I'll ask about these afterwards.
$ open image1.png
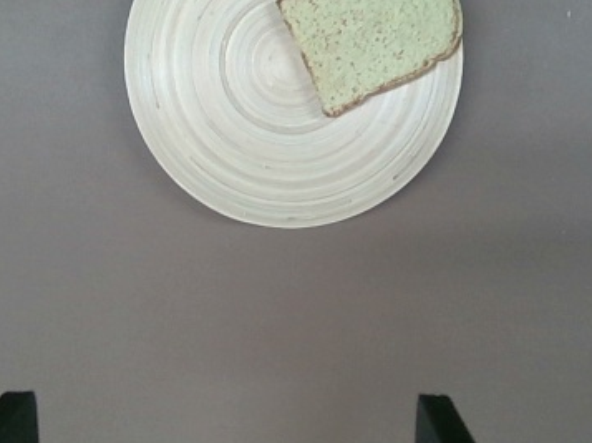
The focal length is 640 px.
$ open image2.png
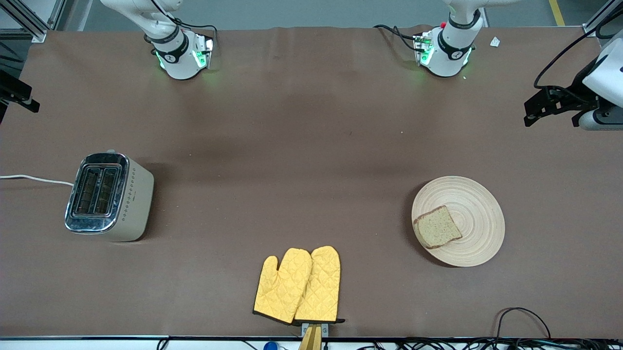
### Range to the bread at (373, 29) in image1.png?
55.9 centimetres

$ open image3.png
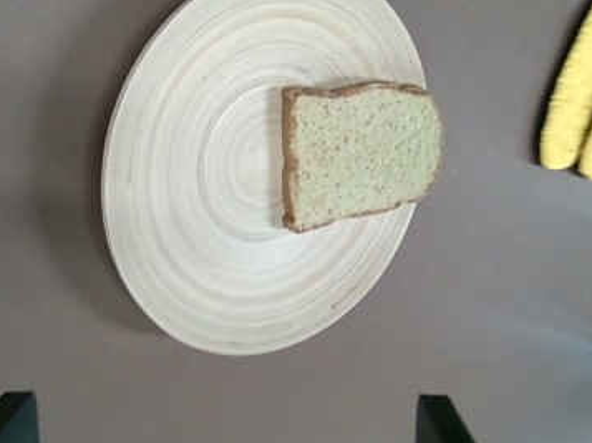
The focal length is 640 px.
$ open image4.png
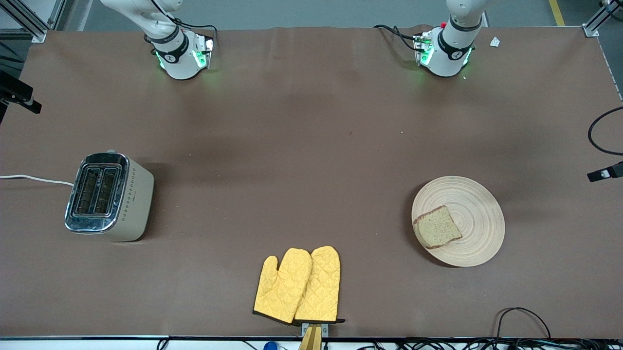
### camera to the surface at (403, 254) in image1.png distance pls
64.6 centimetres

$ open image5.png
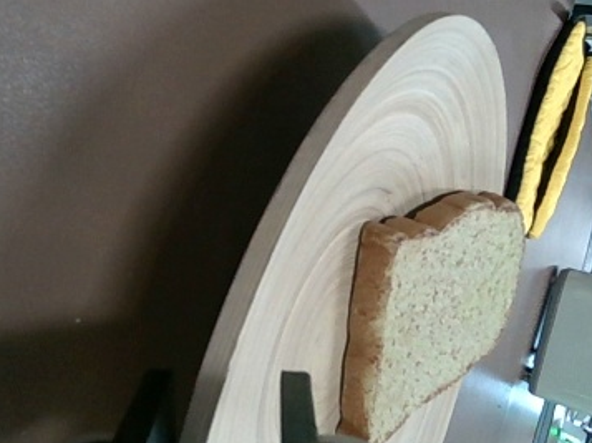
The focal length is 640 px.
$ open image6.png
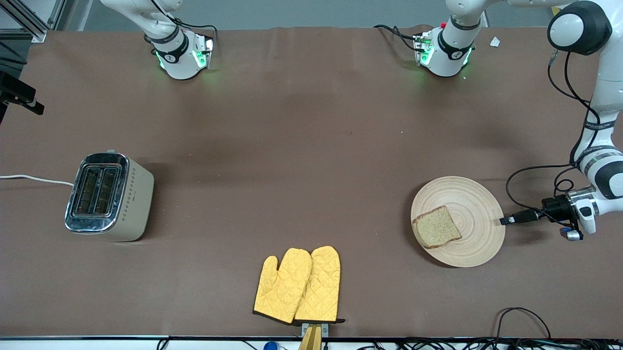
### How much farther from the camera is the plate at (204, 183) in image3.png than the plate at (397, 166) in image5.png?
18.9 centimetres

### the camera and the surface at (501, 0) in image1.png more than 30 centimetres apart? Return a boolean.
true

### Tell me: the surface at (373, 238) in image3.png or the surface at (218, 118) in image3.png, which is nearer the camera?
the surface at (218, 118) in image3.png

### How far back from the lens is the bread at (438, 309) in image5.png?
32.8 centimetres

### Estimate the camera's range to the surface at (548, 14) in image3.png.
71.6 centimetres

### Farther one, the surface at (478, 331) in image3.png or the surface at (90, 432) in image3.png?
the surface at (478, 331) in image3.png

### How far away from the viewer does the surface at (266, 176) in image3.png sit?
51.4 centimetres

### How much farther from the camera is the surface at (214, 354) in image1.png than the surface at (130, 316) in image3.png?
18.0 centimetres

